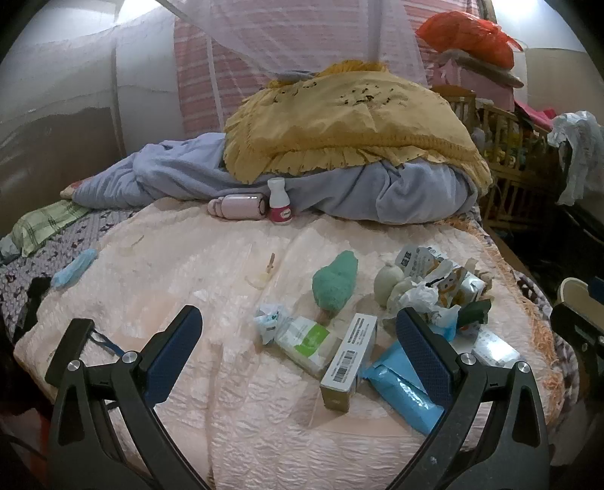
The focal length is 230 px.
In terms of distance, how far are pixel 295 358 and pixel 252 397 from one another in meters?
0.07

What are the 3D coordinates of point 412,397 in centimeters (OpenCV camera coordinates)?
(11.0, 14.6, 16.9)

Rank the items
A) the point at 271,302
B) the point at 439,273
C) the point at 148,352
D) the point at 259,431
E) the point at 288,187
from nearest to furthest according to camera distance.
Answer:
the point at 148,352
the point at 259,431
the point at 439,273
the point at 271,302
the point at 288,187

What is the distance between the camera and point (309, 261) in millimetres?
422

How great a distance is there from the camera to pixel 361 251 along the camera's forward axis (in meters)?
0.44

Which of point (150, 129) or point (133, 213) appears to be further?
point (150, 129)

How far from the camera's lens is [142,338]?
26.8 centimetres

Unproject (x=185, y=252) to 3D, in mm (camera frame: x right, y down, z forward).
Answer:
(-248, 13, 467)

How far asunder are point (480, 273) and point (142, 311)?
548 millimetres

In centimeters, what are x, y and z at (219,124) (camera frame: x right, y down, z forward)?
(-54.6, -83.9, 137.8)

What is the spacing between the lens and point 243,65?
1.14 meters

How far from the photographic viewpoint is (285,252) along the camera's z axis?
0.42m

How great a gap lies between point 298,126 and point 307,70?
259 millimetres

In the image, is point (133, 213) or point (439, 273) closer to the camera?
point (439, 273)

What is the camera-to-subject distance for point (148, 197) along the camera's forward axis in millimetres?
708

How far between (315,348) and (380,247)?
10.48 inches

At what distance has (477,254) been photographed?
1.165 ft

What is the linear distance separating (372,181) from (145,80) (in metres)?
1.93

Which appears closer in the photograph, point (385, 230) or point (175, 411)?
point (175, 411)

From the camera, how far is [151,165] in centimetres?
69.1

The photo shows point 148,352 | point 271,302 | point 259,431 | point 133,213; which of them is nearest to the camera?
point 148,352

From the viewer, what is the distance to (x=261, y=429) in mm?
176
